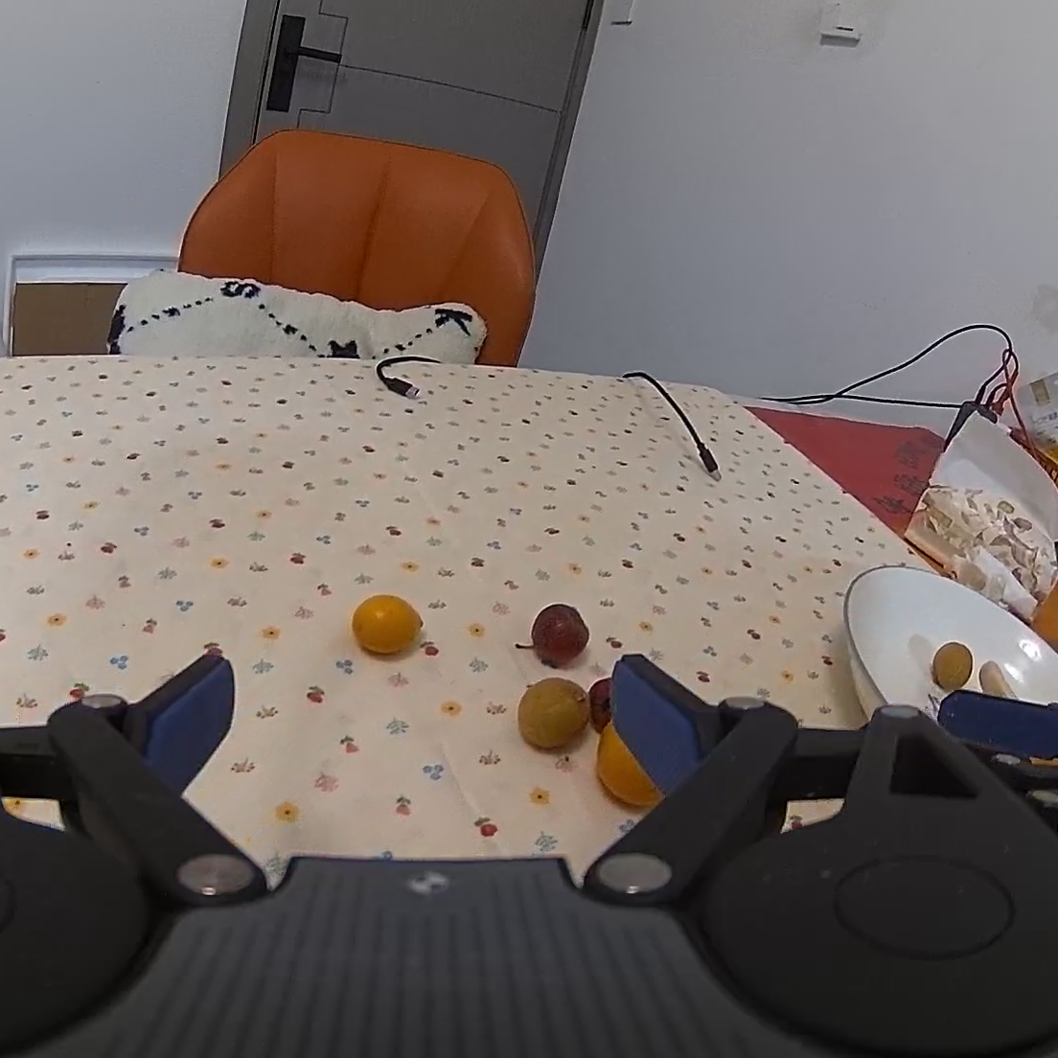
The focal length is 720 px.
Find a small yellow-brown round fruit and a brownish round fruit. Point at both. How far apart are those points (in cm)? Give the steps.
Small yellow-brown round fruit: at (388, 624), depth ≈ 27.5 cm
Brownish round fruit: at (559, 632), depth ≈ 28.8 cm
Offset in the image plane ≈ 7.0 cm
Depth offset = 28.8 - 27.5 = 1.3 cm
Total distance = √(offset in the image plane² + depth offset²) = √(7.0² + 1.3²) = 7.1 cm
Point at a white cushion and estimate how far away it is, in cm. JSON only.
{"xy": [165, 312], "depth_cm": 80.9}
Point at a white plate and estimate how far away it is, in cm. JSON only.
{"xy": [900, 610], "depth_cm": 34.4}
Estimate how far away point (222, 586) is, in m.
0.30
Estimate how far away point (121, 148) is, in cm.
137.0
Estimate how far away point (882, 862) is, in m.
0.05
